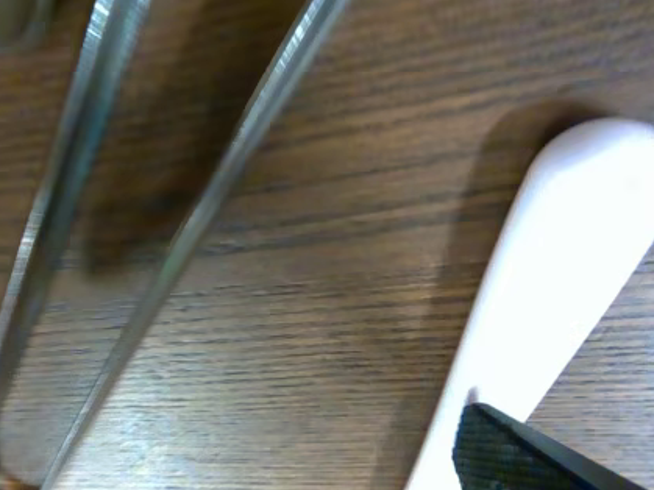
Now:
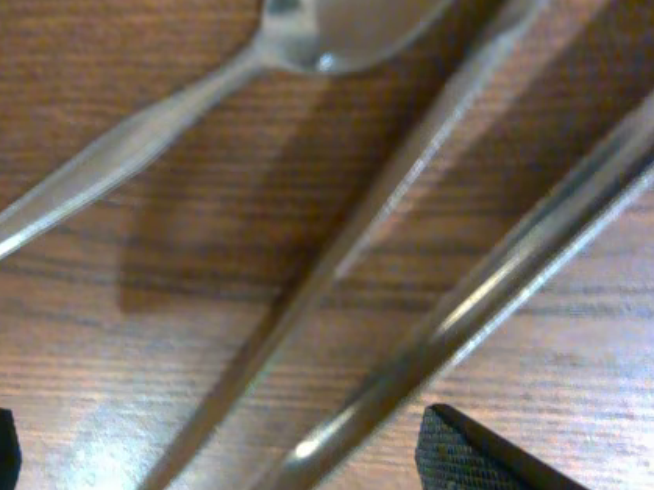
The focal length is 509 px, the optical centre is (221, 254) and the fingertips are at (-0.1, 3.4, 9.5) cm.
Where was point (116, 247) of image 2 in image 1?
out of view
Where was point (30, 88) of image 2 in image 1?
out of view
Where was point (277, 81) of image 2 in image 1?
out of view
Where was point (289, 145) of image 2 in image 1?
[7, 122]
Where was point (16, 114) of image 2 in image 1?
out of view
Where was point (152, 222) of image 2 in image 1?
out of view
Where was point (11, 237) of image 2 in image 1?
out of view
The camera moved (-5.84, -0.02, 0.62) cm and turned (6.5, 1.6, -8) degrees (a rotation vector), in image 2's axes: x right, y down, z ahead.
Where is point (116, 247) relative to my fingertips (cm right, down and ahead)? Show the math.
Match in image 1: out of view, so can't triangulate
Depth ≈ 11.5 cm
Right of the camera = (x − centre x) × depth ÷ focal length = (116 − 221) × 11.5 ÷ 509 = -2.4 cm
Down from the camera = (y − centre y) × depth ÷ focal length = (247 − 254) × 11.5 ÷ 509 = -0.2 cm
From the fingertips = (right, down, depth) − fingertips = (-2.4, -0.2, 11.5) − (-0.1, 3.4, 9.5) = (-2.3, -3.6, 2.0) cm
If I closed now, would that point be between the fingertips? no
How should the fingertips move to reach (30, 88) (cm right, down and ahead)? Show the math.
Match in image 1: out of view, so can't triangulate
Depth ≈ 11.2 cm
Right of the camera = (x − centre x) × depth ÷ focal length = (30 − 221) × 11.2 ÷ 509 = -4.2 cm
Down from the camera = (y − centre y) × depth ÷ focal length = (88 − 254) × 11.2 ÷ 509 = -3.7 cm
From the fingertips = (right, down, depth) − fingertips = (-4.2, -3.7, 11.2) − (-0.1, 3.4, 9.5) = (-4.1, -7.1, 1.7) cm
If I closed now, would that point be between the fingertips? no
